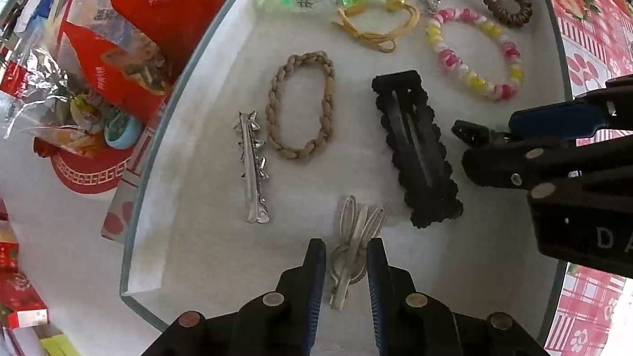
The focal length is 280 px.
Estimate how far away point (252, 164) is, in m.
0.139
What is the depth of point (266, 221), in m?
0.136
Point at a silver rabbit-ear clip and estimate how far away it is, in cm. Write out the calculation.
Location: (351, 246)
Edge pixels: (330, 306), (366, 204)
Size in pixels = √((366 − 330)² + (306 − 204)²) = 108 px
True size ≈ 5.3 cm
Distance = focal length × true size / size in pixels = 280 × 5.3 / 108 = 13.7 cm
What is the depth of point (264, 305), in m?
0.071
